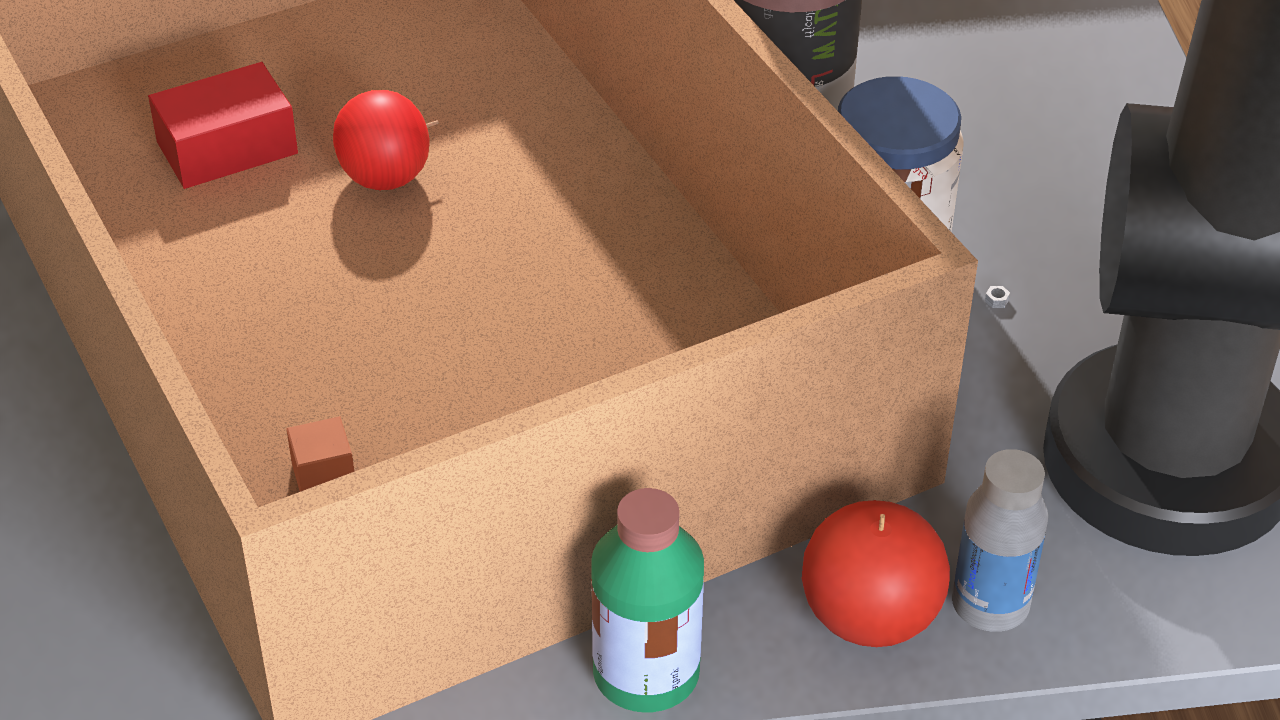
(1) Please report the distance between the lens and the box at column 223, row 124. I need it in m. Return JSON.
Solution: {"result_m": 1.42}
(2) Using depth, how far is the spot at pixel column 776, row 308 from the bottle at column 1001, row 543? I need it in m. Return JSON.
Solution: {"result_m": 0.27}
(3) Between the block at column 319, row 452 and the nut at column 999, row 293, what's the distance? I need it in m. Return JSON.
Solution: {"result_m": 0.43}
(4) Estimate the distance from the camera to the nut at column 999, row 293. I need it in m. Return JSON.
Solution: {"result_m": 1.38}
